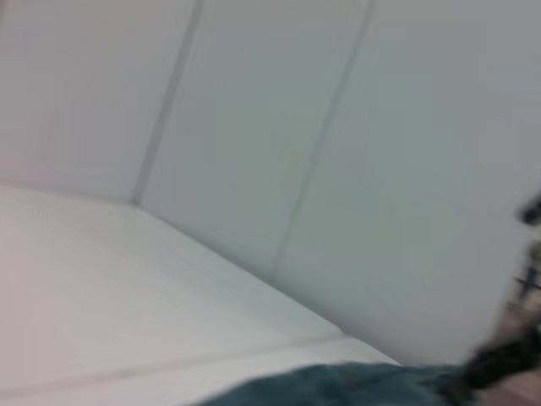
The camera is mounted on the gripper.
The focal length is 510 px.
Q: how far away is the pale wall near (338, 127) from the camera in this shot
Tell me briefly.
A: That's 0.931 m.
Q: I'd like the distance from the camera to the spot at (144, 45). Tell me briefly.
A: 1.052 m or so.
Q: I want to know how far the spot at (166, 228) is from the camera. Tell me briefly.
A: Around 1.073 m.
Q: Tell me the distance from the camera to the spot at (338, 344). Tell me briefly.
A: About 0.766 m.
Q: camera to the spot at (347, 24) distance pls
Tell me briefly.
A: Its depth is about 0.941 m.
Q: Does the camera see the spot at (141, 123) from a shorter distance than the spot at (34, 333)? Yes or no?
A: No
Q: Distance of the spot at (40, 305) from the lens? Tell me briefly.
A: Roughly 0.533 m from the viewpoint.
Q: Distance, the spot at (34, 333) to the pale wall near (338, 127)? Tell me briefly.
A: Just about 0.627 m.
